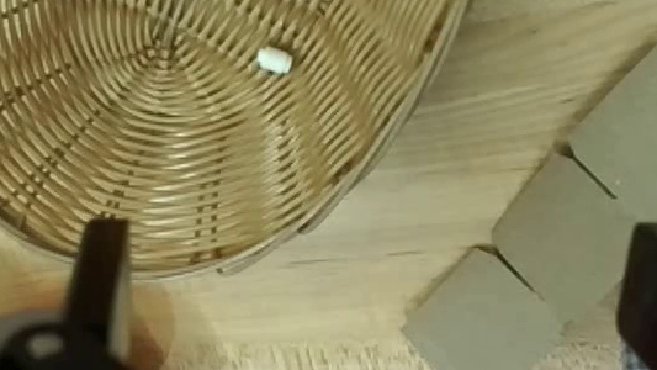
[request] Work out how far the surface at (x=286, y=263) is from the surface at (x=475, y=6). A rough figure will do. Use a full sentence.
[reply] The estimated distance from the surface at (x=475, y=6) to the surface at (x=286, y=263) is 0.13 m.
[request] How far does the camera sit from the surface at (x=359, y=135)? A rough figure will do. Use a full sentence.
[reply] The depth of the surface at (x=359, y=135) is 0.28 m.
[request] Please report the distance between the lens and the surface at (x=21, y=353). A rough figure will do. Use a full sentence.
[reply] The range from the camera to the surface at (x=21, y=353) is 0.11 m.
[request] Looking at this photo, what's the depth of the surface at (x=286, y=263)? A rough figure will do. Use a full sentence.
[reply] Along the camera's viewing axis, the surface at (x=286, y=263) is 0.38 m out.
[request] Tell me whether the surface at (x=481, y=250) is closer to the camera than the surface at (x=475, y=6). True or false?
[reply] false
